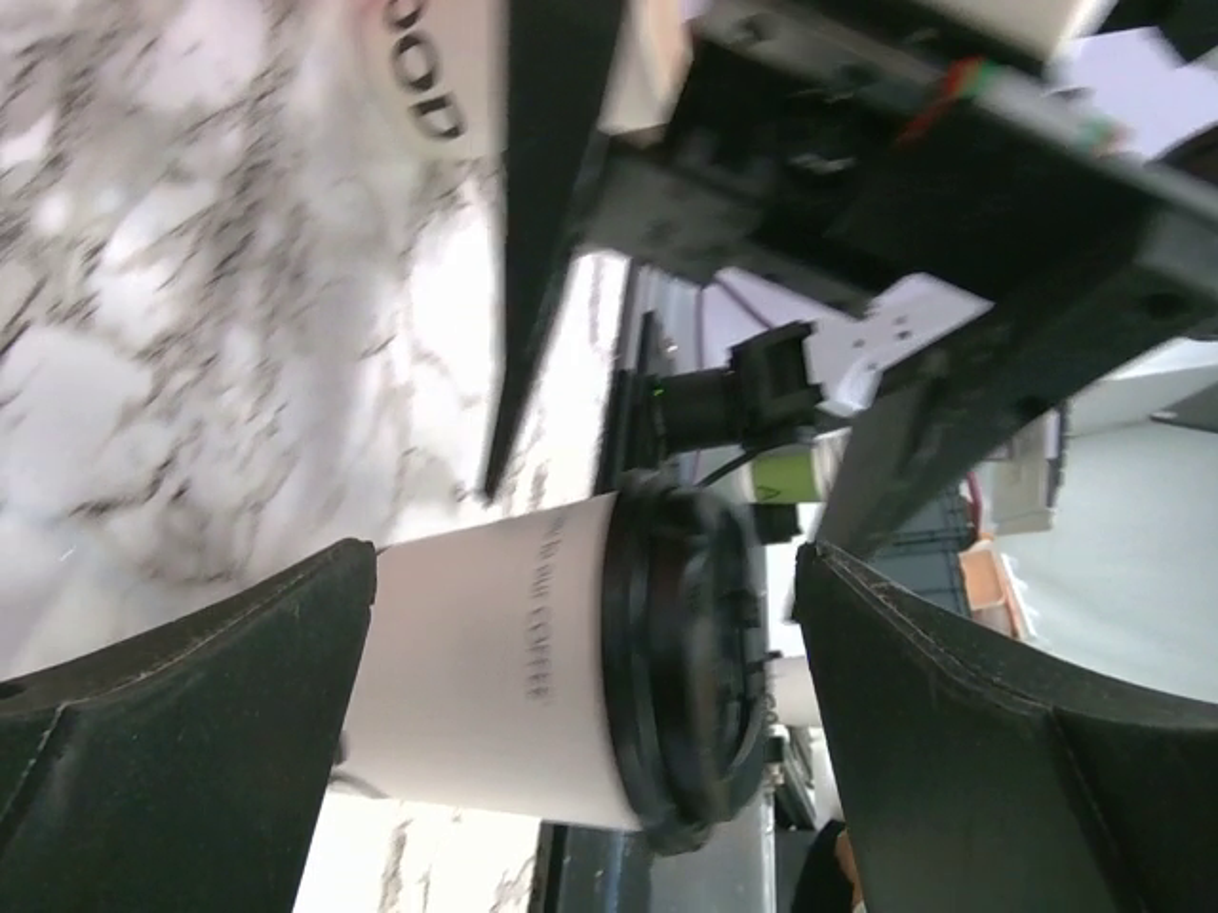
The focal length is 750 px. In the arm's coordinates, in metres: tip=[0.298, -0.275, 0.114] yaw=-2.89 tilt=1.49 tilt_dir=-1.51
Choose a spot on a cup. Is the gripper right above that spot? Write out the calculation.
Cup: pixel (505, 666)
Going straight down, the gripper lands at: (207, 614)
Offset right in the picture ≈ 0.009 m
Offset up in the picture ≈ -0.018 m
Picture right, in the arm's axes = (cos(yaw), sin(yaw)) = (cos(-2.89), sin(-2.89)) = (-0.969, -0.249)
Picture up, in the arm's axes = (-sin(yaw), cos(yaw)) = (0.249, -0.969)
Move = offset right · picture right + offset up · picture up = 0.009 · (-0.969, -0.249) + (-0.018) · (0.249, -0.969) = (-0.013, 0.015) m
Goal = tip + move = (0.298, -0.275) + (-0.013, 0.015) = (0.285, -0.260) m
Length of the move = √((-0.013)² + 0.015²) = 0.01985 m
Lined up (within 0.02 m)? 0.01985 < 0.02, so yes
